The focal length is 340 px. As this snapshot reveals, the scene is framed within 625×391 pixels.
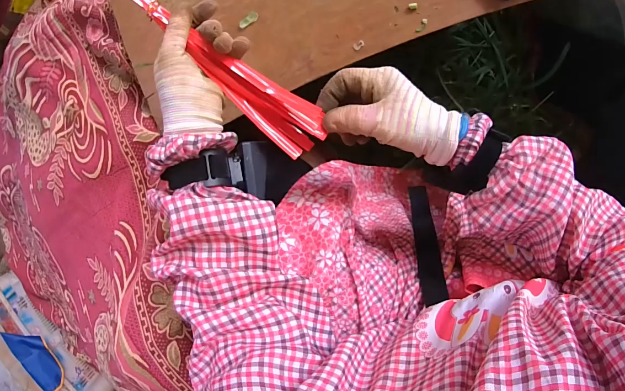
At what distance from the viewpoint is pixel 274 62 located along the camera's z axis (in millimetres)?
422

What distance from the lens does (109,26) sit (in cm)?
48.1

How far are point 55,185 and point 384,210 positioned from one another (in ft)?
1.97

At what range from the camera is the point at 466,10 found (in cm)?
34.5

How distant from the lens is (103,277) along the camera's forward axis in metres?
0.50

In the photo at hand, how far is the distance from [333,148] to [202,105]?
17.66 inches

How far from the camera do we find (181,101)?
28.7cm

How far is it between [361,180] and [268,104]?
30.8cm

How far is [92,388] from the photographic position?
0.94 metres

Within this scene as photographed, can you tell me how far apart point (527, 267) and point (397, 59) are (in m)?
0.45

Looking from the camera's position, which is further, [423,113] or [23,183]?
[23,183]

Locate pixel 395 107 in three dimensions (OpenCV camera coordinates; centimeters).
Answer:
(7.2, -7.7, 28.4)

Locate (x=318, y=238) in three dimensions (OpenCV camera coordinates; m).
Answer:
(0.006, 0.046, 0.367)

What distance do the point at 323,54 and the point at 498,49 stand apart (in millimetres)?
360

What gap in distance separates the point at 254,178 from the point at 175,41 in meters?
0.16

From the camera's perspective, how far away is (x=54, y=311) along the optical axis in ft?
2.70

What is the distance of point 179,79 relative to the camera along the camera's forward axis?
28.3 centimetres

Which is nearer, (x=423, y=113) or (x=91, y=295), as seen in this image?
(x=423, y=113)

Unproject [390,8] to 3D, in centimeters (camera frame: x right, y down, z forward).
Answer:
(9.5, -23.1, 36.6)

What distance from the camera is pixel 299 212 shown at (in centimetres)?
39.0
